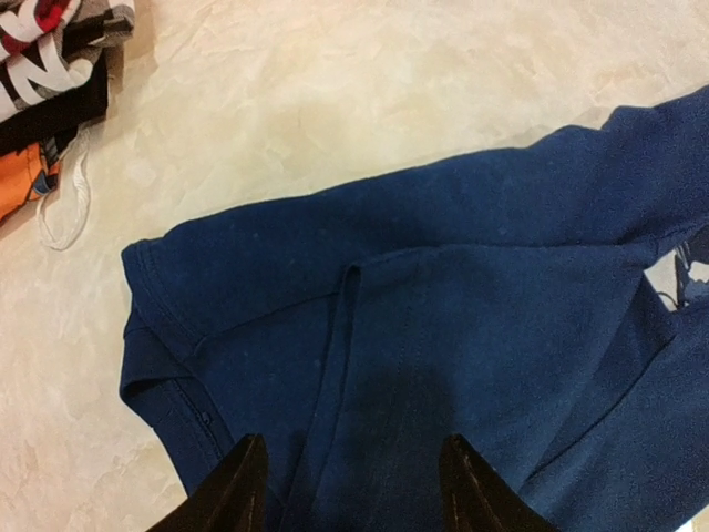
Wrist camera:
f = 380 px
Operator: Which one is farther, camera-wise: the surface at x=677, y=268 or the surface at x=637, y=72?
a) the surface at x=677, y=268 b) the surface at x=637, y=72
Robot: b)
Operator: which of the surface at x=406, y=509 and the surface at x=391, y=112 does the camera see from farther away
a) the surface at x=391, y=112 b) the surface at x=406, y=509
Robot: a)
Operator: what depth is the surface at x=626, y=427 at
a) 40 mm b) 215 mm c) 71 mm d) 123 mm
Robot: d)
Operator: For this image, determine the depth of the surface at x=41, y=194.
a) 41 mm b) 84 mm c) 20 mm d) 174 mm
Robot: d)
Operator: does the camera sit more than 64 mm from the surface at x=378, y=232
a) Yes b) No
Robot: a)
